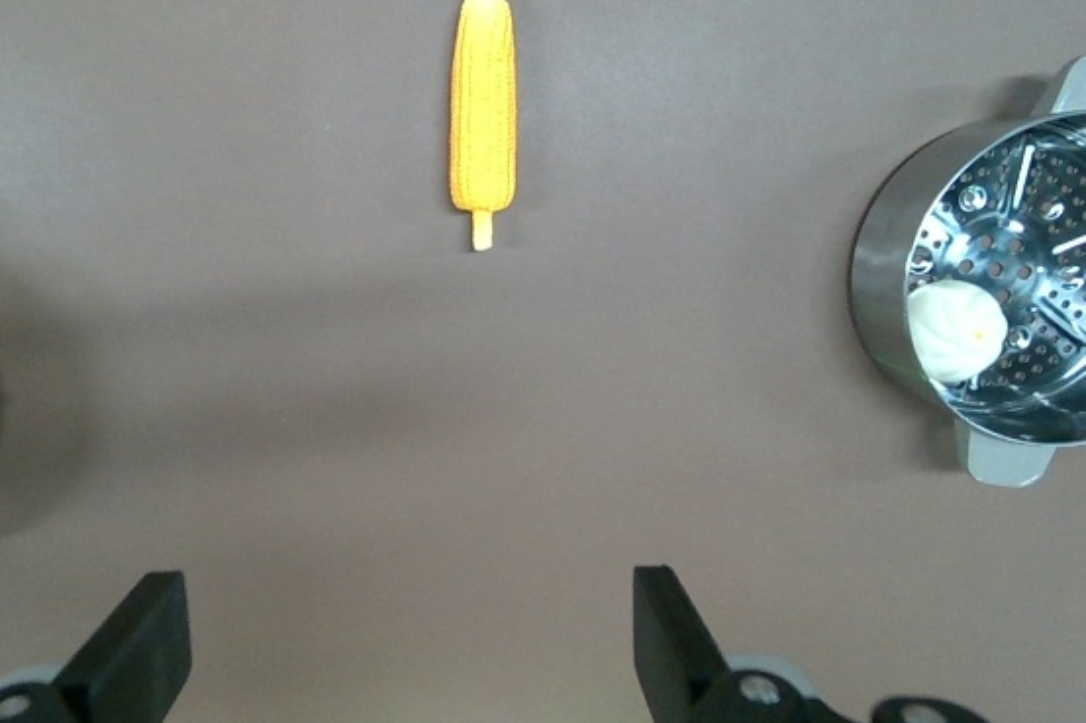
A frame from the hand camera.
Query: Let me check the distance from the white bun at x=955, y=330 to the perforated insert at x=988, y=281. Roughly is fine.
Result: 0.07 m
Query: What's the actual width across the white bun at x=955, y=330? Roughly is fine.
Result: 0.07 m
